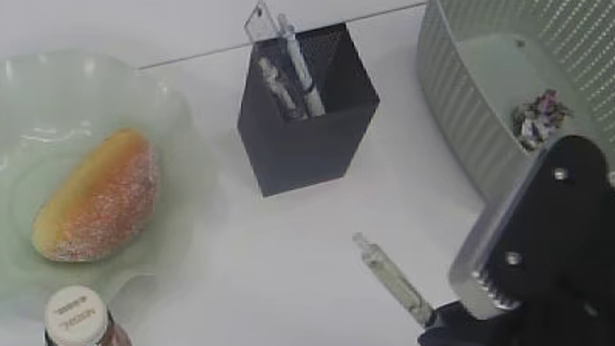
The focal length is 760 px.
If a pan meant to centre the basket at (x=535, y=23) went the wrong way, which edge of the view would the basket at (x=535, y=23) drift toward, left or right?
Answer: Right
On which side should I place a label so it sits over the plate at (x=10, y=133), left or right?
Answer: Left
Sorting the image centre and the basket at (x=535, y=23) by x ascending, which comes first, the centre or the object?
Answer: The centre
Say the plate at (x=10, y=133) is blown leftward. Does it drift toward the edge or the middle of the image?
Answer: The edge
